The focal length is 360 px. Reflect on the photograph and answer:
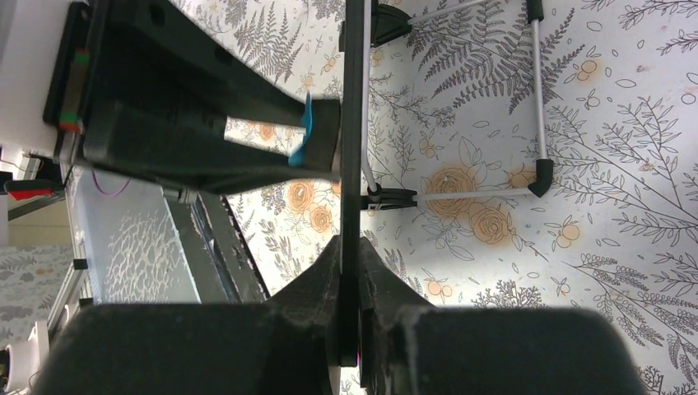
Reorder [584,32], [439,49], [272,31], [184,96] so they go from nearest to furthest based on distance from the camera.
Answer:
[184,96] < [584,32] < [439,49] < [272,31]

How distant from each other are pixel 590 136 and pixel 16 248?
10.498 feet

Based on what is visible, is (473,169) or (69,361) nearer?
(69,361)

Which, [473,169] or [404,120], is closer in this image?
[473,169]

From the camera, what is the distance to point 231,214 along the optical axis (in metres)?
0.47

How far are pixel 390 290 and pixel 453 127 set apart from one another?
0.746ft

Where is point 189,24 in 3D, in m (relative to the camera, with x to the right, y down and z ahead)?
(-0.069, -0.076, 0.150)

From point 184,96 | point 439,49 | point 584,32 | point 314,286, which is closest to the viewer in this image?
point 314,286

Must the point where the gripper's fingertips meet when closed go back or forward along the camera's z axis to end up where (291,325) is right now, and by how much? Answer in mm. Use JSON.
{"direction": "back", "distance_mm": 110}

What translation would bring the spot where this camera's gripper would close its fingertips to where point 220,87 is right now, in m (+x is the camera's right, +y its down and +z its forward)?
(-0.063, -0.072, 0.022)

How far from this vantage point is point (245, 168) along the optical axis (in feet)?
0.57

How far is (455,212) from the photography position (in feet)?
0.92

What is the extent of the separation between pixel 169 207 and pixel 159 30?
1.618 ft

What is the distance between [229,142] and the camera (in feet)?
0.56

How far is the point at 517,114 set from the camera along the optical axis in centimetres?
25.7

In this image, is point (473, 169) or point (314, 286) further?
point (473, 169)

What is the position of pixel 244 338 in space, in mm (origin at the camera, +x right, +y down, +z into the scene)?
(-9, 12, 31)

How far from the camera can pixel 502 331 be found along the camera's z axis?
31mm

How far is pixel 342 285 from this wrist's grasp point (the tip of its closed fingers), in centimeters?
4.4

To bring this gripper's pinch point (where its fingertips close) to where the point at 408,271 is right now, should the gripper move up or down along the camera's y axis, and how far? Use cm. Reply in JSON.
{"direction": "down", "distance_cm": 4.2}

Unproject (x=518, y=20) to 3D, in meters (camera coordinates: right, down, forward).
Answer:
(0.123, -0.134, 0.261)

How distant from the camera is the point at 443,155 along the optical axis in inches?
11.45

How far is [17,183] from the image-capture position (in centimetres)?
94.0

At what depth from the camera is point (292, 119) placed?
0.20 m

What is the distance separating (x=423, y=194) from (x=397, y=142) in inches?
2.17

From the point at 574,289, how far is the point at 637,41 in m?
0.16

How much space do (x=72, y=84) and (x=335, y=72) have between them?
0.899ft
